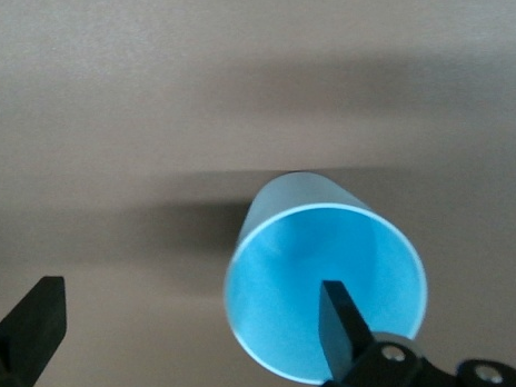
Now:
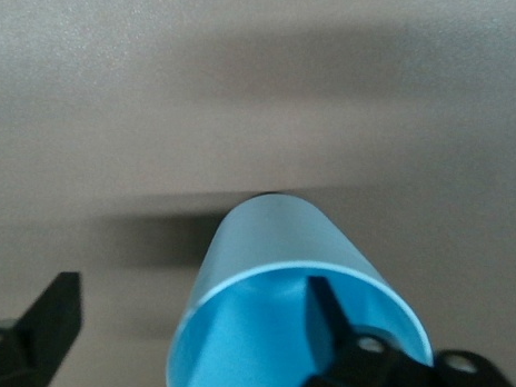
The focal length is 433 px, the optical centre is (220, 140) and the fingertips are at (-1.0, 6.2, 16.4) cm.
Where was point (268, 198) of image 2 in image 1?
[295, 177]
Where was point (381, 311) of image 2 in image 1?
[389, 249]
